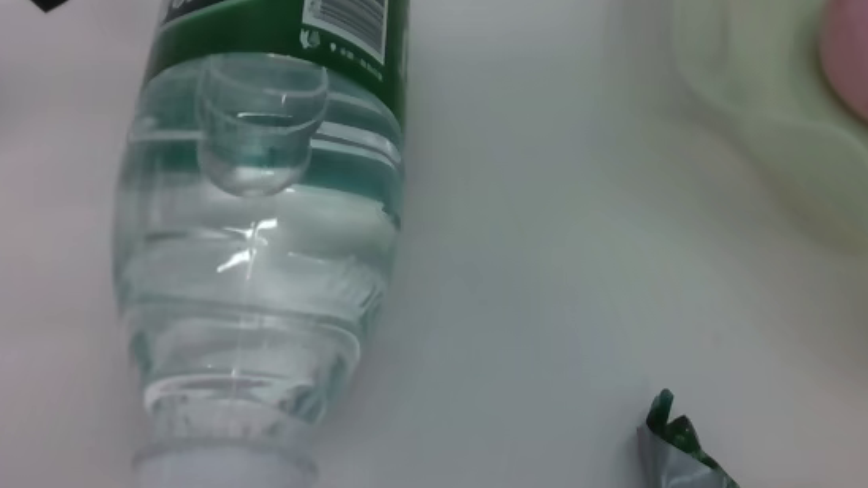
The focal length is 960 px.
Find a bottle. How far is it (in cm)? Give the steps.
Pixel: (258, 197)
Opposite edges: (118, 203), (398, 223)
Span in the image = sqrt((398 - 118)^2 + (223 - 203)^2) = 281 px
True span ≈ 5.6 cm
Depth = focal length * true span / span in the image = 960 * 5.6 / 281 = 19.1 cm
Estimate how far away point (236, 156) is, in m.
0.189
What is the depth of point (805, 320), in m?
0.254
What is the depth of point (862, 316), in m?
0.258
